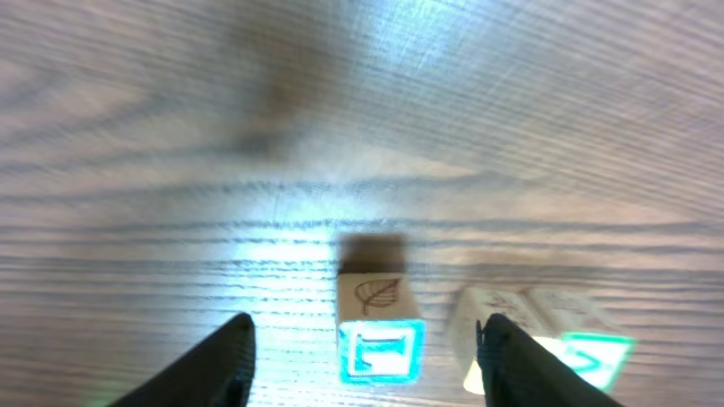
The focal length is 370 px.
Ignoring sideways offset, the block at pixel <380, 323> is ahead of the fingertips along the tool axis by 0.026 m.
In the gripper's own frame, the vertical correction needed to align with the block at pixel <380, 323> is 0.021 m down.
